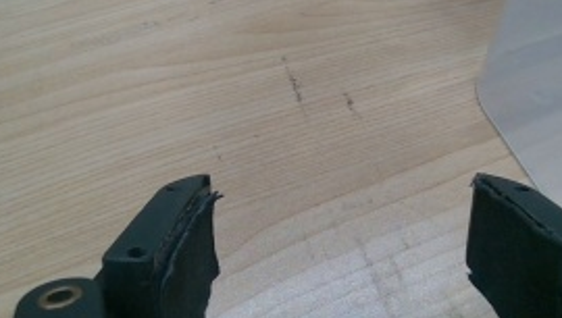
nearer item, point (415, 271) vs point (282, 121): Point (415, 271)
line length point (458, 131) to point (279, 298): 10.3 cm
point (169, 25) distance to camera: 24.5 cm
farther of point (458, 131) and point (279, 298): Point (458, 131)
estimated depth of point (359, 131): 19.8 cm
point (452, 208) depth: 17.4 cm
